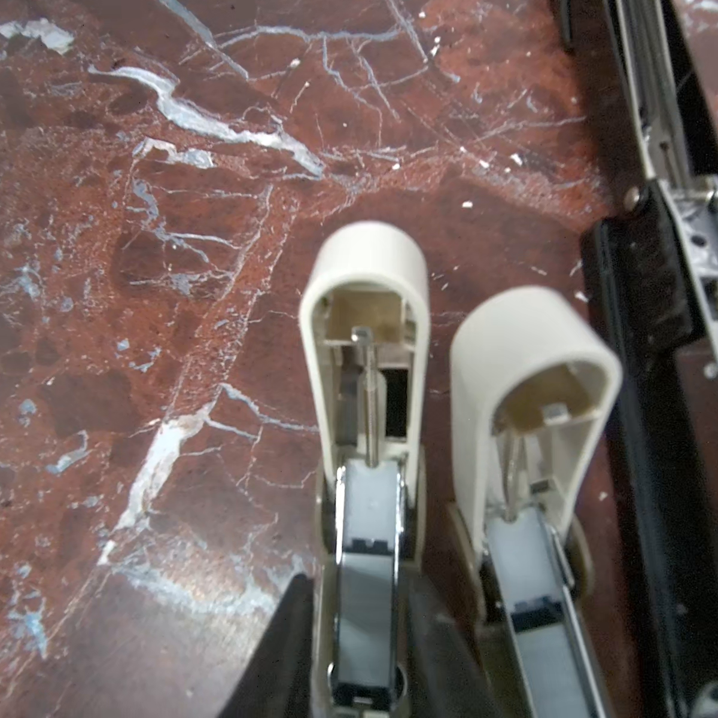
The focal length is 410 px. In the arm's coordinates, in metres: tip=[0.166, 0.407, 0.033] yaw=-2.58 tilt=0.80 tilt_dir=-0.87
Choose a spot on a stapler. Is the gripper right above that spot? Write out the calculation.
Stapler: at (523, 579)
Where the gripper would land: (362, 576)
Gap right in the image ≈ 0.041 m
Gap up in the image ≈ 0.003 m
Image right, in the arm's axes = (cos(yaw), sin(yaw)) = (cos(-2.58), sin(-2.58)) = (-0.846, -0.533)
Image up, in the arm's axes = (-sin(yaw), cos(yaw)) = (0.533, -0.846)
Move = gap right * image right + gap up * image up = 0.041 * (-0.846, -0.533) + 0.003 * (0.533, -0.846) = (-0.033, -0.024) m
New position = tip + move = (0.166, 0.407) + (-0.033, -0.024) = (0.133, 0.383) m
Length of the move = sqrt((-0.033)^2 + (-0.024)^2) = 0.041 m
Lined up (within 0.02 m)? 0.041 >= 0.02, so no
